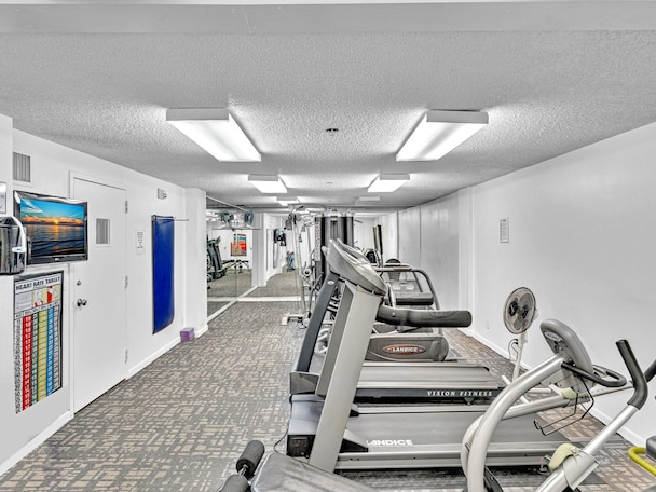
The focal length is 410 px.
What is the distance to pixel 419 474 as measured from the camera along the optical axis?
109 inches

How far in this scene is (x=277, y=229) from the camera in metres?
14.2

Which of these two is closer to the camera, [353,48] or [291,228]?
[353,48]

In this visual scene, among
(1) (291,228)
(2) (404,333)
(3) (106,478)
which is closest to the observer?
(3) (106,478)

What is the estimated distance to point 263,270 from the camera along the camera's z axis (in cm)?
1270

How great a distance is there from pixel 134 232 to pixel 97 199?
81 cm

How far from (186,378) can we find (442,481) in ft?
9.88

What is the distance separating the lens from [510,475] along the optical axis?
107 inches

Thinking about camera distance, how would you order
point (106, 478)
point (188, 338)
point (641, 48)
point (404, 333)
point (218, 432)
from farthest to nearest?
point (188, 338) → point (404, 333) → point (218, 432) → point (106, 478) → point (641, 48)

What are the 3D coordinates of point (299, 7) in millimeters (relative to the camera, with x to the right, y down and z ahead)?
(-101, -841, 1465)

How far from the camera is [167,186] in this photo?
5906mm

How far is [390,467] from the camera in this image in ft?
8.76

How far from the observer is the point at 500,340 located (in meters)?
5.56

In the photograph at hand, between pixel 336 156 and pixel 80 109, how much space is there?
2.33 meters

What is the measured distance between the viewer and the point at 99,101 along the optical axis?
2.48 metres

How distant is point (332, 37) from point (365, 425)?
2.58 meters

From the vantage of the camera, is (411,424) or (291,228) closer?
(411,424)

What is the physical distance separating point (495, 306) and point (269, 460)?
4526 millimetres

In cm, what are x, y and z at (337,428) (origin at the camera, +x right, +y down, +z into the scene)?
(5, 101, 228)

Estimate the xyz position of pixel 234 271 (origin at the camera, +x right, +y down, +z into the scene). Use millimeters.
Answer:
(-2526, 688, 11177)

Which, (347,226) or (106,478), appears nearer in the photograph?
(106,478)

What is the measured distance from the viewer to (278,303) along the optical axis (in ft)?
31.6

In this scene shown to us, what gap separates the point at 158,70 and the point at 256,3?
83 cm
